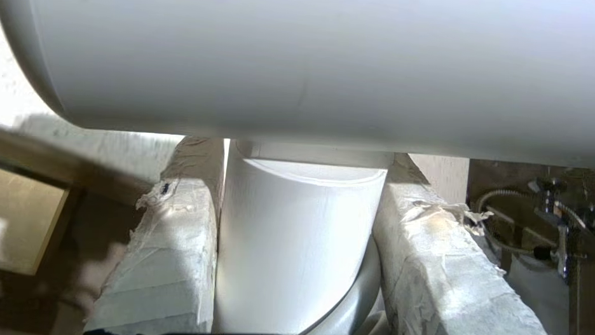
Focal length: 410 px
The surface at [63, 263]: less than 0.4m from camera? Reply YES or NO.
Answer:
NO
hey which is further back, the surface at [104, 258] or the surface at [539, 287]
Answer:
the surface at [539, 287]
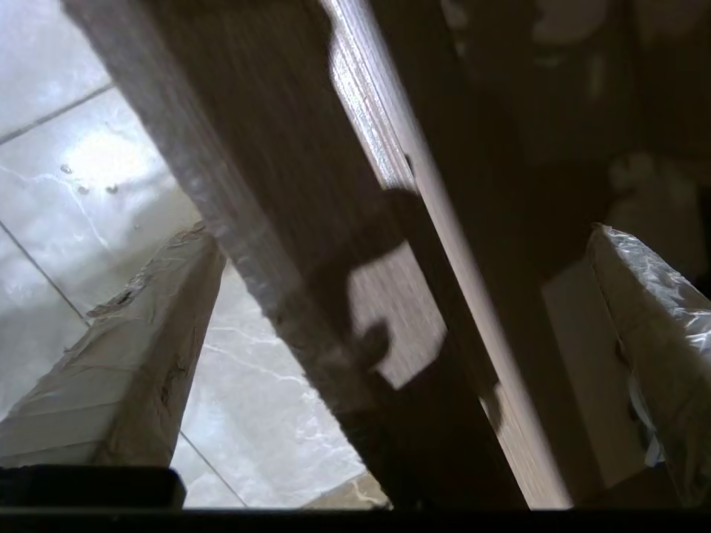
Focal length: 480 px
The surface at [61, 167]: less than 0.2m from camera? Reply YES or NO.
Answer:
NO
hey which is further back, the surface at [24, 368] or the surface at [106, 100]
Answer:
the surface at [24, 368]
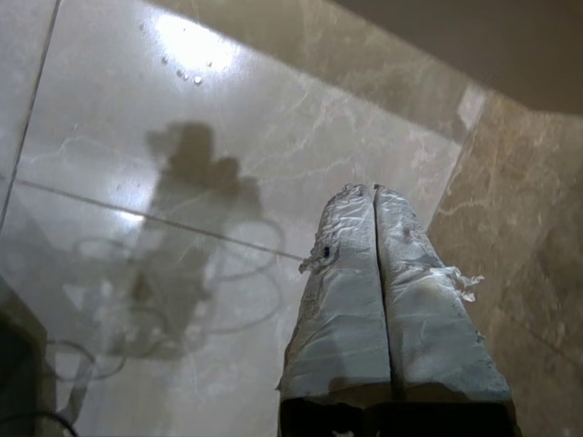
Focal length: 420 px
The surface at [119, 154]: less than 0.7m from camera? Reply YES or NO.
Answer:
YES
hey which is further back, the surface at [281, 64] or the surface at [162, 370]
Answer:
the surface at [162, 370]
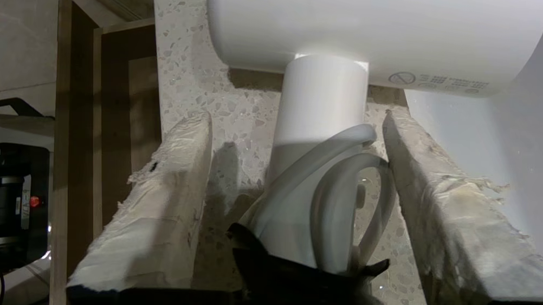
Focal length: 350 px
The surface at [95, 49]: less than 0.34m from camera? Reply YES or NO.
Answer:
NO
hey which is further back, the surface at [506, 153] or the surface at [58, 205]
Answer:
the surface at [58, 205]
